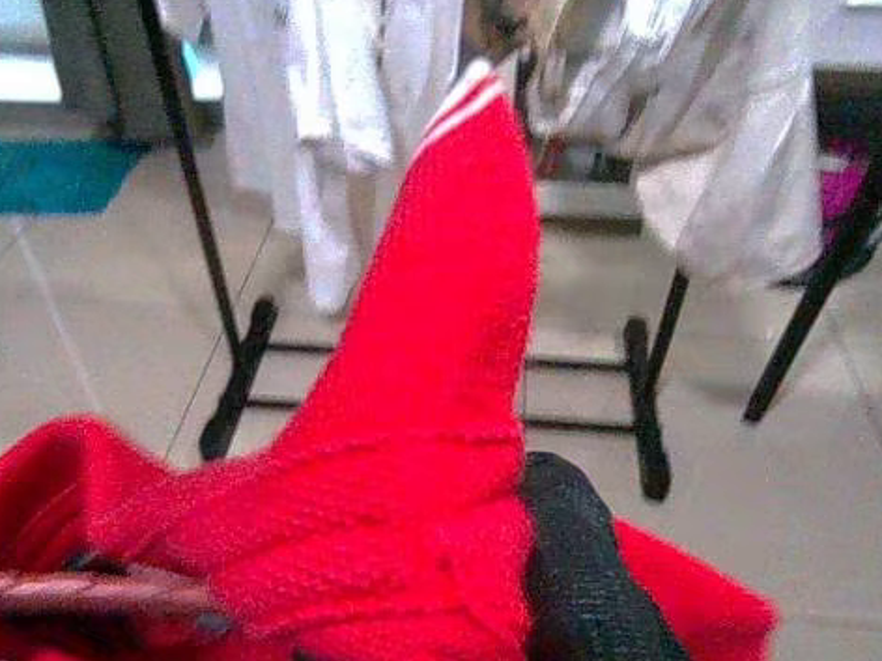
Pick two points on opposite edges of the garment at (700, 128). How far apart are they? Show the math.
Real size: about 27.0 cm
Endpoints: (535, 128), (813, 128)
Apparent size = 813 - 535 = 278 px
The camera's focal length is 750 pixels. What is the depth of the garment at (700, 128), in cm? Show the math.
Depth = focal length * real size / apparent size = 750 * 27.0 / 278 = 72.8 cm
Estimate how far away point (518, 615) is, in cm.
6.0
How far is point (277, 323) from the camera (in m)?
1.319
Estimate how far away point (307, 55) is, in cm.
73.1
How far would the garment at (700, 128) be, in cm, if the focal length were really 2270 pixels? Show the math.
Depth = focal length * real size / apparent size = 2270 * 27.0 / 278 = 220.5 cm
